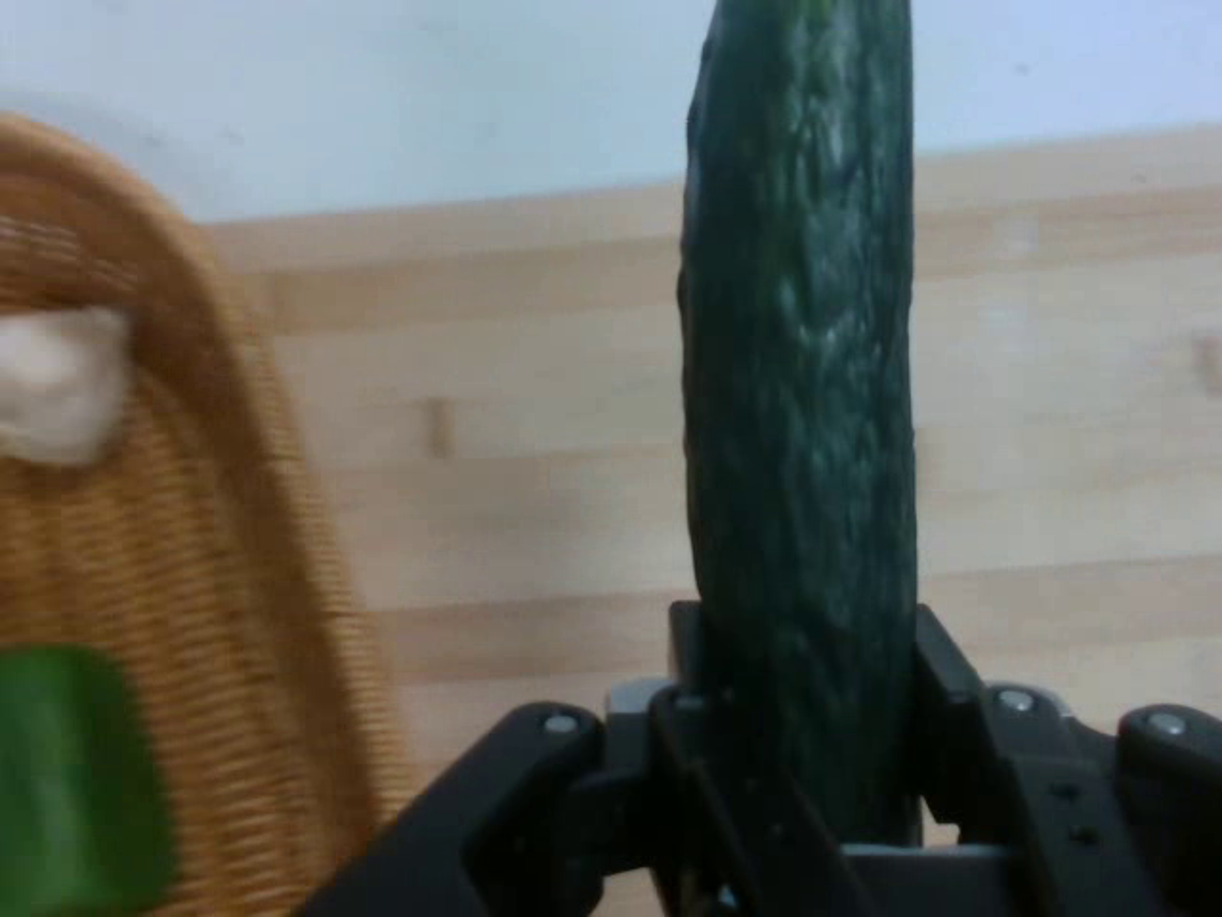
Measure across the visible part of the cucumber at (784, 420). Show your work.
Physical size: about 2.9 cm
Edges: (685, 421), (911, 419)
Size in the image = sqrt((911 - 685)^2 + (421 - 419)^2) = 226 px
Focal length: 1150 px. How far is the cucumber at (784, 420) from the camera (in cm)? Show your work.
Distance from the camera = focal length * physical size / size in the image = 1150 * 2.9 / 226 = 14.8 cm
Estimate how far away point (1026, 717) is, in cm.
13.1
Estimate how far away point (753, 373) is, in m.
0.146
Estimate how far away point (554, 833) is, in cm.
12.7
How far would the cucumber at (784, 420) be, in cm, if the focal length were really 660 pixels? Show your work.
Distance from the camera = focal length * physical size / size in the image = 660 * 2.9 / 226 = 8.5 cm
